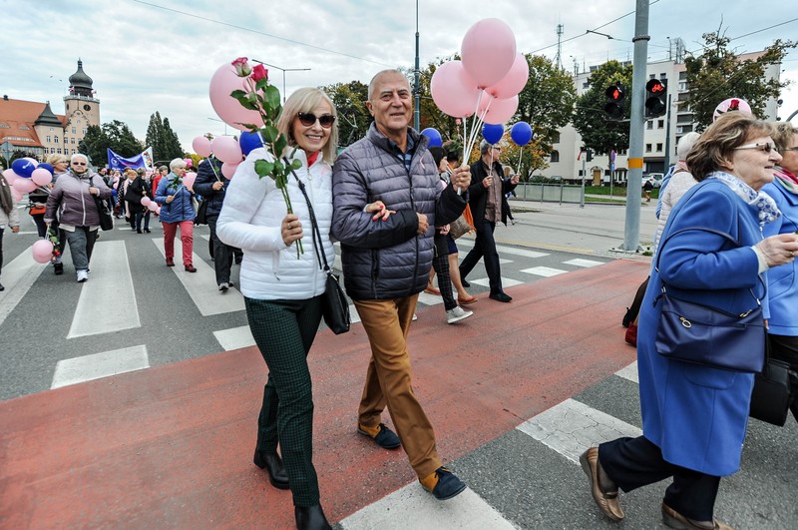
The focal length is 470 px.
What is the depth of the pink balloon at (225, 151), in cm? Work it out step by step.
Opposite edges: (211, 149), (241, 149)
Physical size ≈ 30.2 cm
Size in the image = 241 − 211 = 30 px
Distance from the camera = focal length × physical size / size in the image = 470 × 30.2 / 30 = 473.1 cm
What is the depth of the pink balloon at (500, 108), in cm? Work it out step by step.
Opposite edges: (478, 108), (517, 108)
Physical size ≈ 35.2 cm
Size in the image = 517 − 478 = 39 px
Distance from the camera = focal length × physical size / size in the image = 470 × 35.2 / 39 = 424.2 cm
